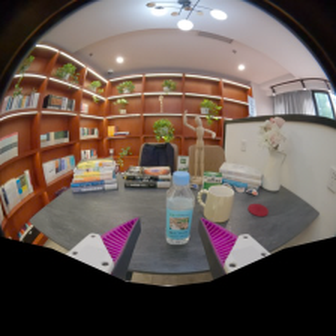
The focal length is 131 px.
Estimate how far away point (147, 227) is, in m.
0.317
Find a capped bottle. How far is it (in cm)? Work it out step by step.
Pixel: (179, 209)
Endpoints: (167, 207), (193, 208)
Size in pixels = √((193 − 167)² + (208 − 207)²) = 26 px
Actual size ≈ 4.6 cm
Distance = focal length × actual size ÷ size in pixels = 131 × 4.6 ÷ 26 = 23.2 cm
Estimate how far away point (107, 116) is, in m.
2.384
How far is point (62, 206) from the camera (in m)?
0.347
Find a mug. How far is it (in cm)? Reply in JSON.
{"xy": [219, 203], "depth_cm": 32.4}
